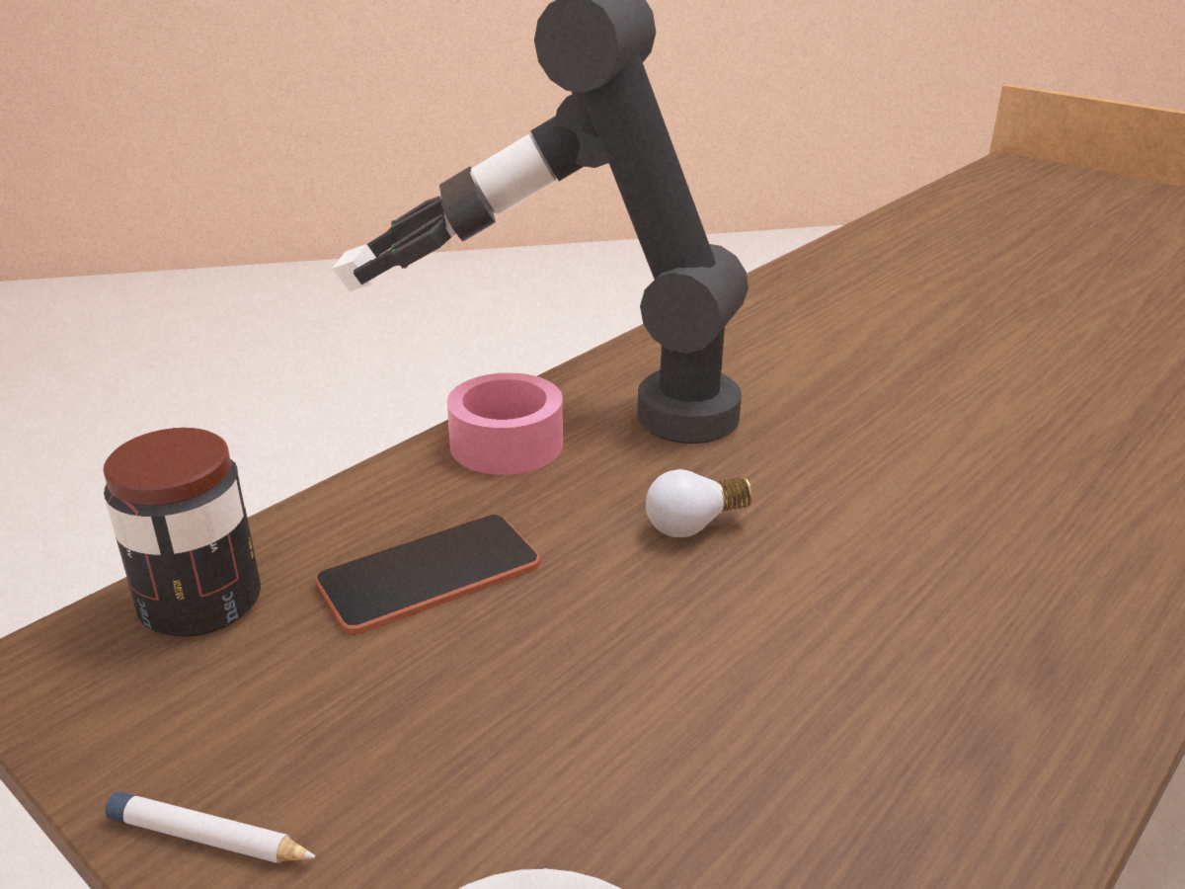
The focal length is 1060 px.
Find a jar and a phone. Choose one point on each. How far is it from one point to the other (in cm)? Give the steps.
Jar: pixel (182, 530), depth ≈ 69.9 cm
Phone: pixel (425, 573), depth ≈ 79.9 cm
Gap across the image ≈ 15.0 cm
Depth gap = 79.9 - 69.9 = 10.0 cm
Distance = sqrt(gap across the image^2 + depth gap^2) = sqrt(15.0^2 + 10.0^2) = 18.0 cm
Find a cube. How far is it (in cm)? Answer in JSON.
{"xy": [352, 264], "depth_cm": 107.8}
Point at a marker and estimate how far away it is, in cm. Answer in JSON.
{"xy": [204, 828], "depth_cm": 59.2}
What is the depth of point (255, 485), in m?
2.093
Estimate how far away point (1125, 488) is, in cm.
91.9
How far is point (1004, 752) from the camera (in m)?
0.660
